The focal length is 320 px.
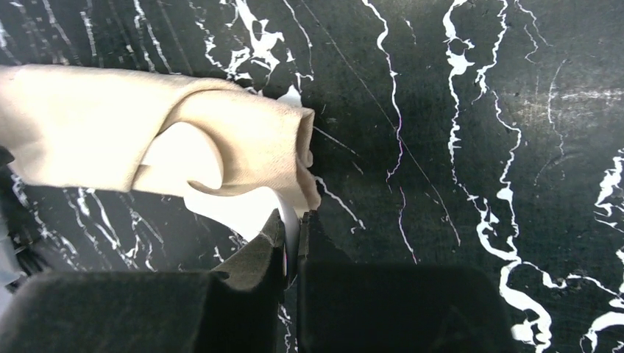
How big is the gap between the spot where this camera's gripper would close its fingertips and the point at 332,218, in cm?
6.1

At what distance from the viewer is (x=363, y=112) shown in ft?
0.550

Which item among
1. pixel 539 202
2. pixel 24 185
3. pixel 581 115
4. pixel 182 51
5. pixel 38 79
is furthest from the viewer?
pixel 24 185

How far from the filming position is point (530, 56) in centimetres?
13.1

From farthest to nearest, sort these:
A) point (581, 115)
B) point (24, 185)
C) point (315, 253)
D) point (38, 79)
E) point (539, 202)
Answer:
point (24, 185) → point (38, 79) → point (539, 202) → point (581, 115) → point (315, 253)

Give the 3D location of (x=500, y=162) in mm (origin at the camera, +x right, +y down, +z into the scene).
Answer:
(91, -9, 153)

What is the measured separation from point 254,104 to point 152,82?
2.66 inches

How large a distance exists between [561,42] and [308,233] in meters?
0.125

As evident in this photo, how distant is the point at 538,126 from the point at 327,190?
0.368ft

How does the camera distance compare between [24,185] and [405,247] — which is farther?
[24,185]

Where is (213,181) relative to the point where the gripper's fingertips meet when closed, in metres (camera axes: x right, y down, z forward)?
(-0.048, -0.017, 0.031)

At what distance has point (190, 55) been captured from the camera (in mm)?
191

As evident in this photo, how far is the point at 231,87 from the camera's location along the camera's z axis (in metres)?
0.179

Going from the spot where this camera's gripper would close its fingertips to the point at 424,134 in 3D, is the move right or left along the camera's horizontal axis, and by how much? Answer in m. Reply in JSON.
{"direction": "right", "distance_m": 0.064}

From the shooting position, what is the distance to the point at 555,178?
0.484ft

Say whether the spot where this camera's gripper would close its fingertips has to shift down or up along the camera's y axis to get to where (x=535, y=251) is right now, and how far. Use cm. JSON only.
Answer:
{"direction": "down", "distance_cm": 2.1}

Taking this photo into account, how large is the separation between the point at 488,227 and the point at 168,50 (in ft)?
0.697

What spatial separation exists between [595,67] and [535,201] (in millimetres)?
63

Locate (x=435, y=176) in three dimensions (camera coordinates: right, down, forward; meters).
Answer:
(0.065, -0.002, 0.169)

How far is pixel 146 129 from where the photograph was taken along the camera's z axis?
193 millimetres

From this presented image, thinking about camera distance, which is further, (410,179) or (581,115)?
(410,179)

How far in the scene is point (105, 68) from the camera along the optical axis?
0.724 ft

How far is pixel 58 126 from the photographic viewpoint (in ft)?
0.768

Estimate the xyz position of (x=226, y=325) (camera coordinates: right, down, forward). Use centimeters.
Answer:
(-1.2, 2.1, 4.5)

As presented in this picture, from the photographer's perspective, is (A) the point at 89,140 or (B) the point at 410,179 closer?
(B) the point at 410,179

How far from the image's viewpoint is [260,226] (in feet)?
0.539

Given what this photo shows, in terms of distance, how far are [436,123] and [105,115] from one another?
20.3cm
